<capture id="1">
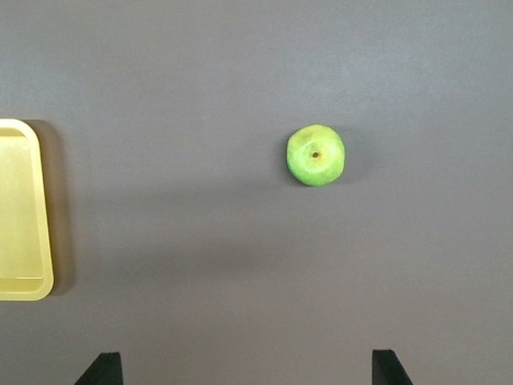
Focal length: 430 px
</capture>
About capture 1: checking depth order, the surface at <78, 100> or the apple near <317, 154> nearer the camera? The apple near <317, 154>
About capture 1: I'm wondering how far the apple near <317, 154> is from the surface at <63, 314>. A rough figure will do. ~0.47 m
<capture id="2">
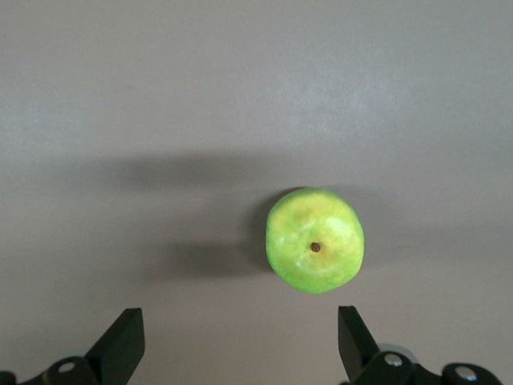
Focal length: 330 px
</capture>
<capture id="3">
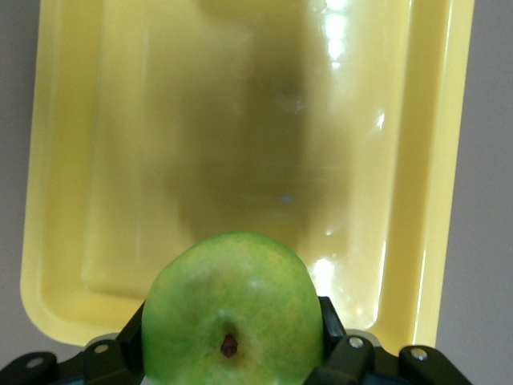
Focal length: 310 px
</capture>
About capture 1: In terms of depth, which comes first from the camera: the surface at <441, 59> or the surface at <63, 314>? The surface at <441, 59>
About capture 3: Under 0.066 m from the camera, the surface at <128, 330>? No
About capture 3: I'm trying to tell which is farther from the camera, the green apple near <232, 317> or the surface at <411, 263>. The surface at <411, 263>
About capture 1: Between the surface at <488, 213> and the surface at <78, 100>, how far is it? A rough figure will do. ~0.60 m
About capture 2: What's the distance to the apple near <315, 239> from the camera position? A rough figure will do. ~0.24 m
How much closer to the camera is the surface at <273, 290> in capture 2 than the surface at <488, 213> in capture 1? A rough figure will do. 0.27 m
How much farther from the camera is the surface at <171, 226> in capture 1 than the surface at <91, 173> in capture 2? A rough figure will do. 0.33 m
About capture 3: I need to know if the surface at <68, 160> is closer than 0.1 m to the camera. No
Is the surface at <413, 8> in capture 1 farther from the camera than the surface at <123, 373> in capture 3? Yes
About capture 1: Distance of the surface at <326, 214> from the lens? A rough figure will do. ~0.60 m
